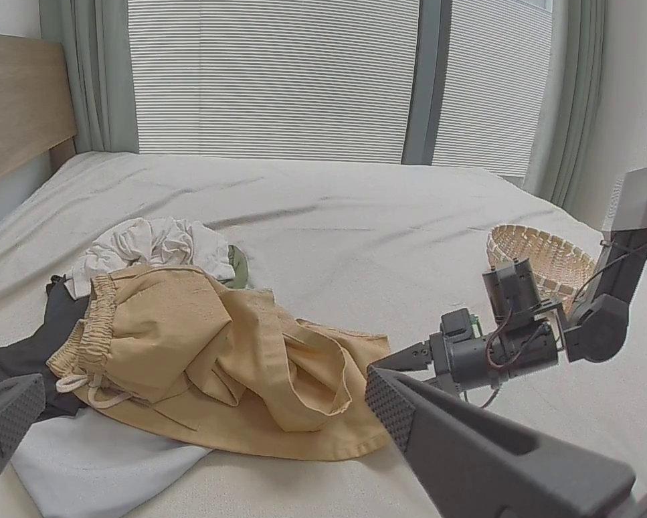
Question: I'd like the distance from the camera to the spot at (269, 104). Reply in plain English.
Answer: Along the camera's viewing axis, the spot at (269, 104) is 142.4 cm out.

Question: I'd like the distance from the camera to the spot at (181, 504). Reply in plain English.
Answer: The distance from the camera to the spot at (181, 504) is 28.7 cm.

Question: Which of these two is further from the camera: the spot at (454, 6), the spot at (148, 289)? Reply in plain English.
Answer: Out of the spot at (454, 6) and the spot at (148, 289), the one further from the camera is the spot at (454, 6).

